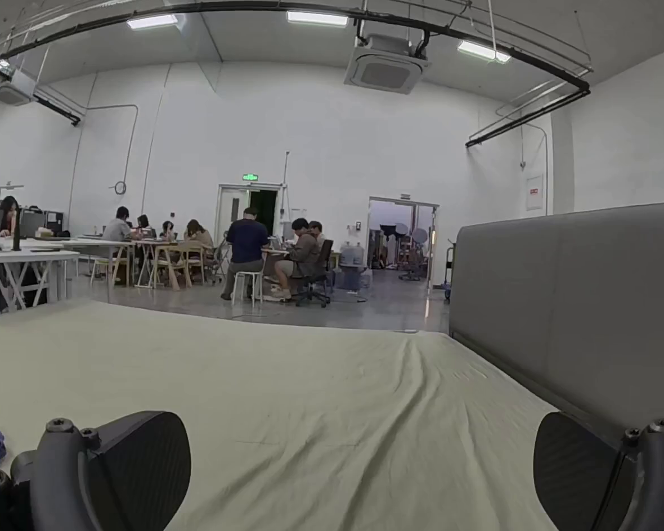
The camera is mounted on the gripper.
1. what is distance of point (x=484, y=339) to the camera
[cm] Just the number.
108.0
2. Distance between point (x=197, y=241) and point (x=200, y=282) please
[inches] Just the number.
32.9
